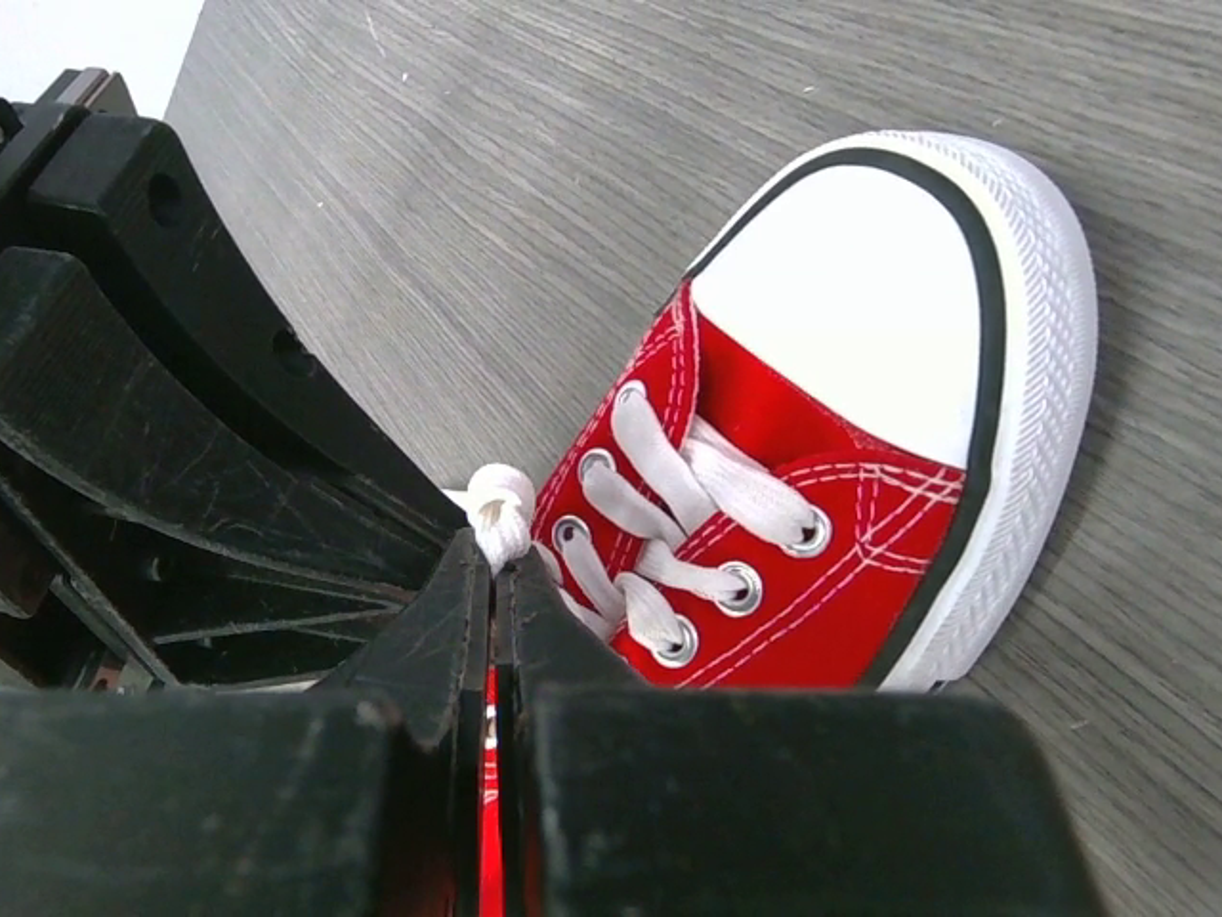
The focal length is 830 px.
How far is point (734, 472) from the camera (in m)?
0.154
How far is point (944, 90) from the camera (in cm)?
18.0
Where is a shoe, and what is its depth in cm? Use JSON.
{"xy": [783, 524], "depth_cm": 14.8}
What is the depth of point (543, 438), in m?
0.257
